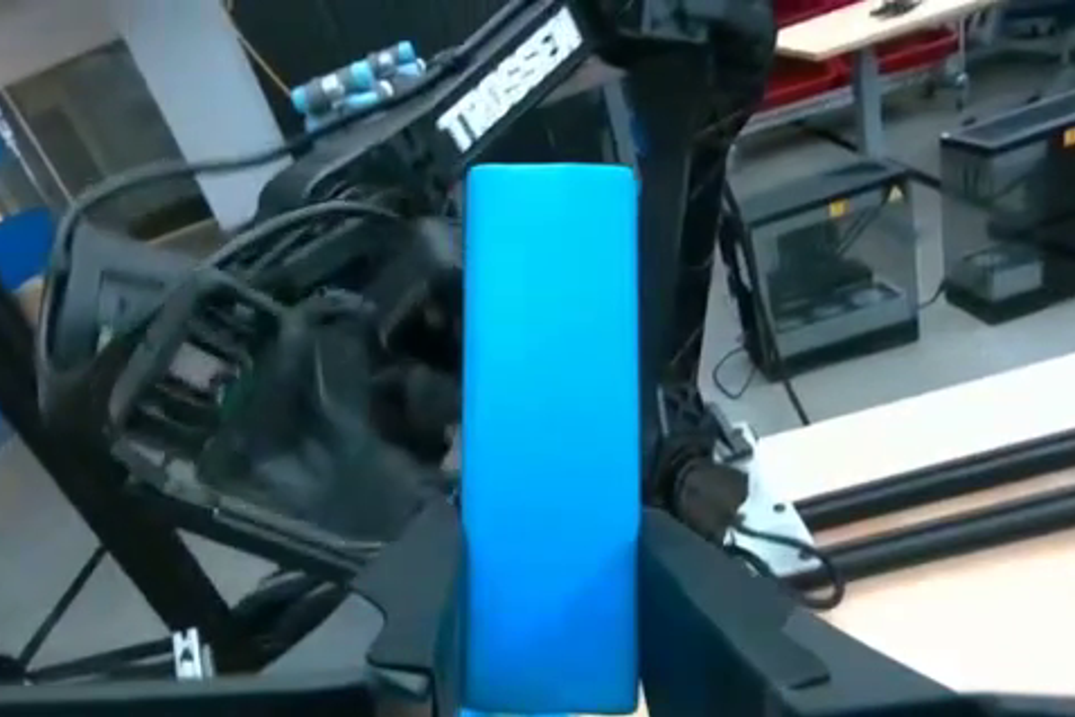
> Planning a pinch grasp on the blue block @ 551,262: how wide is it? (Unit: m) Return JSON.
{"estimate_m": 0.023}
> How far does the blue block @ 551,262 extend at its longest? (Unit: m) Return JSON.
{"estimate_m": 0.072}
> How far does the blue block @ 551,262 lie from the point of view of this shot? (Unit: m) Return JSON.
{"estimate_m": 0.097}
